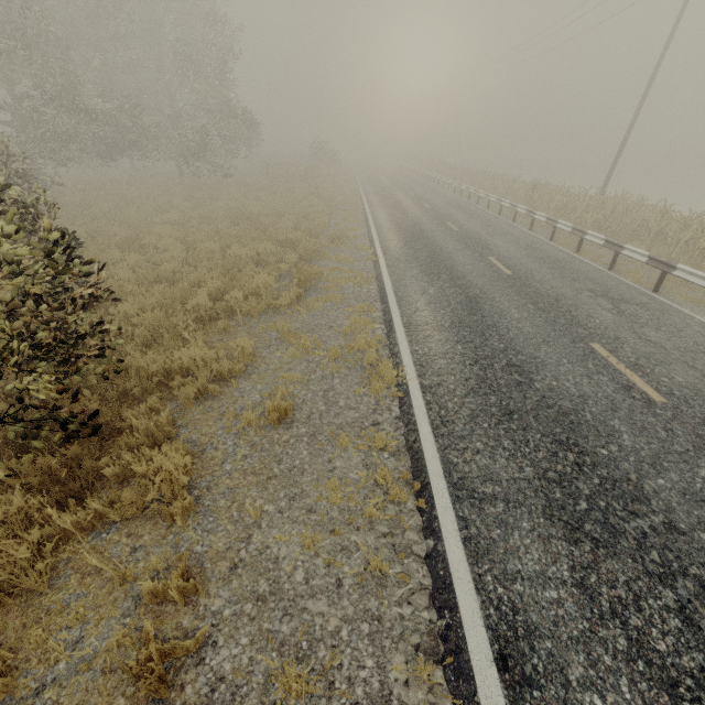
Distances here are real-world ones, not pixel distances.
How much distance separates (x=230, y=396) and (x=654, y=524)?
5.36 meters

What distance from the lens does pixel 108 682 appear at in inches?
101

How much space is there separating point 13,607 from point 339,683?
2.87m

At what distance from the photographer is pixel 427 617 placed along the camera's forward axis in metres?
2.96

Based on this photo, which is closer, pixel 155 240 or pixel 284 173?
pixel 155 240

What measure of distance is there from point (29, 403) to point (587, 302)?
10.5m

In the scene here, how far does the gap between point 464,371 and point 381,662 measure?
411 cm

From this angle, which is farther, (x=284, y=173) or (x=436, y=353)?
(x=284, y=173)

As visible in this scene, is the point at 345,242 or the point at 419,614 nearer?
the point at 419,614

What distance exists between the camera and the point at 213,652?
273 cm

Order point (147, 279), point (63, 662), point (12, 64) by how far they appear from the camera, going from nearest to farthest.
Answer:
1. point (63, 662)
2. point (147, 279)
3. point (12, 64)

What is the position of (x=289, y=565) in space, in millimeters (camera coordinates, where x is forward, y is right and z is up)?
(3305, -594, -1998)

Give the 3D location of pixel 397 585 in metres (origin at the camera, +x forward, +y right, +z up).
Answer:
(3.19, 0.40, -2.11)

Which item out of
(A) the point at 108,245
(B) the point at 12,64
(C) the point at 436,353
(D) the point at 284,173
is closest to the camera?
(C) the point at 436,353

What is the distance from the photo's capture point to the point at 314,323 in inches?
302

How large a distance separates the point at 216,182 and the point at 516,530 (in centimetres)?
2855

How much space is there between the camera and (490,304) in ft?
27.1

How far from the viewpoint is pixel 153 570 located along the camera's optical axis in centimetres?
322

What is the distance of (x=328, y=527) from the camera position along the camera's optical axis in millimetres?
3650

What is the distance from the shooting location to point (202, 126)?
22.3 meters

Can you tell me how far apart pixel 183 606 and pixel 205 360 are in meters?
3.54

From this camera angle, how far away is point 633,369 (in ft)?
19.6

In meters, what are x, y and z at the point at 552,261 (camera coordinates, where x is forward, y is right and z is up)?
(11.75, 6.66, 3.03)
